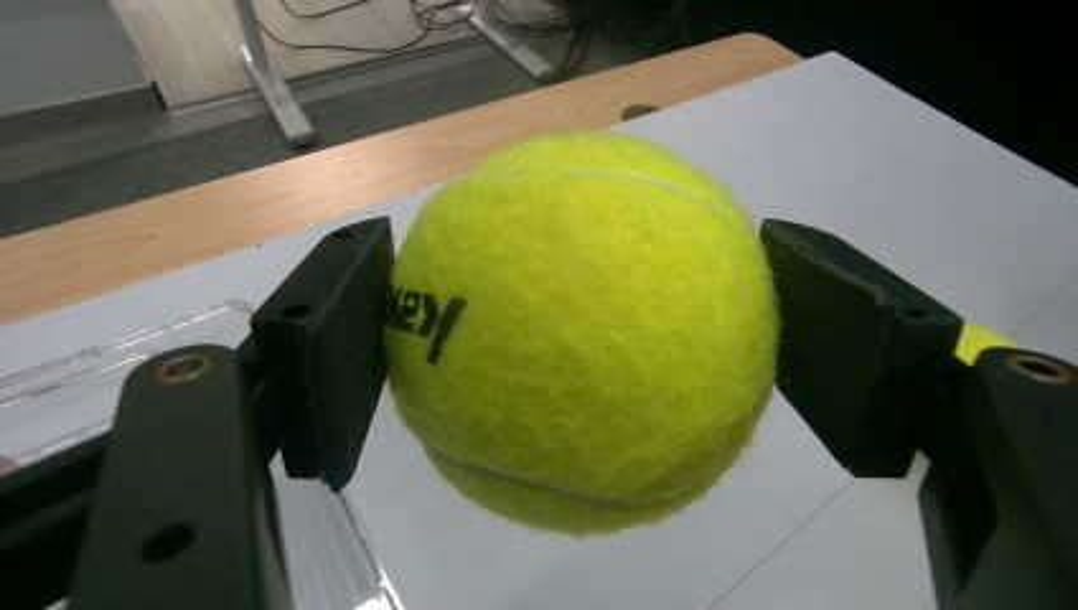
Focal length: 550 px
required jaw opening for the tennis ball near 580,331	7cm
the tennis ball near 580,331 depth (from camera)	8cm
